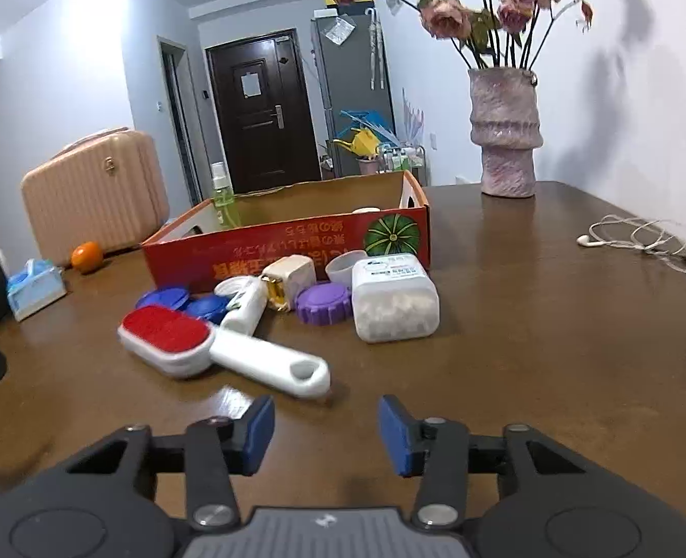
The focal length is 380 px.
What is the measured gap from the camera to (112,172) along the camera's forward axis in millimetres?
600

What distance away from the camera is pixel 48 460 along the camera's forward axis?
19.7 centimetres

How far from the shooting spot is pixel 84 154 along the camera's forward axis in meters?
0.577

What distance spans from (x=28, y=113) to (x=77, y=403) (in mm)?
3508

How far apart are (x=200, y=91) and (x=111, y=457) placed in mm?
4839

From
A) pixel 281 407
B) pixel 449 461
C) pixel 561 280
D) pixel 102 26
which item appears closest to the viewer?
pixel 449 461

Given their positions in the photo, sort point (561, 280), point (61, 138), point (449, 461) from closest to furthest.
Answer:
1. point (449, 461)
2. point (561, 280)
3. point (61, 138)

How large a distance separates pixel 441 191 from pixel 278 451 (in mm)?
629

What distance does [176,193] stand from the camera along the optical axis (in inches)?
125.96

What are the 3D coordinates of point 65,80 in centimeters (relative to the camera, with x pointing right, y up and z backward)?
(-220.0, 167.8, -216.2)

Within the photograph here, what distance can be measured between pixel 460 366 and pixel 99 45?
3.300 metres

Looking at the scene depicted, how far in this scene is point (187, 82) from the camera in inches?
143.94

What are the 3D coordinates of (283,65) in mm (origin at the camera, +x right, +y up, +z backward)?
(-719, 2700, -4235)

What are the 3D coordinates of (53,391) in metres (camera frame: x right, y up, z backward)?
(-0.279, -0.102, -0.277)

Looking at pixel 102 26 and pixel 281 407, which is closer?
pixel 281 407

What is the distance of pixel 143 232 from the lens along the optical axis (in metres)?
0.664

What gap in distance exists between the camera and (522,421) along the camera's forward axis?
0.651 ft

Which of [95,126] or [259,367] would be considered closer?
[259,367]

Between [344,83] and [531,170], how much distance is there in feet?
8.683

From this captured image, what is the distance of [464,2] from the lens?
104.3 cm

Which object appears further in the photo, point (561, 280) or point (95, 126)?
point (95, 126)

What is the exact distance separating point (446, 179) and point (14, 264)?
3.878m

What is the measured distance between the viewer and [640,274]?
333 mm
